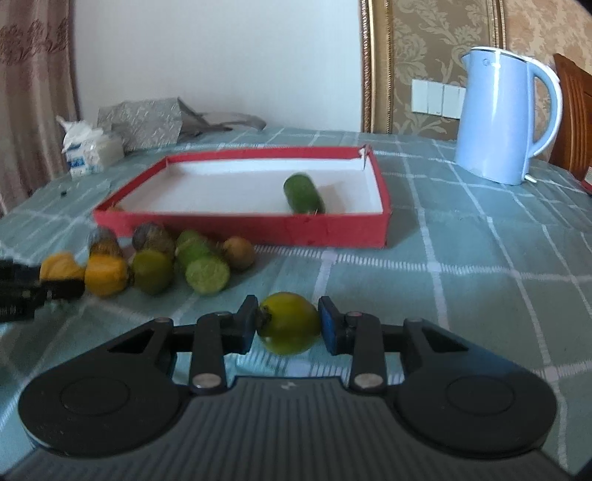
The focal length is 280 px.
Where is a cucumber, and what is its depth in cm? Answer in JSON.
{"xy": [300, 192], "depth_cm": 26.7}
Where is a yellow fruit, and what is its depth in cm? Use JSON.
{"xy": [288, 329], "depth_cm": 11.7}
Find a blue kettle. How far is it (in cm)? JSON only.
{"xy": [496, 147], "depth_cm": 34.6}
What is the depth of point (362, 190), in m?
0.325
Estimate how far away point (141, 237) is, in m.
0.215
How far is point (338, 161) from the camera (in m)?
0.379
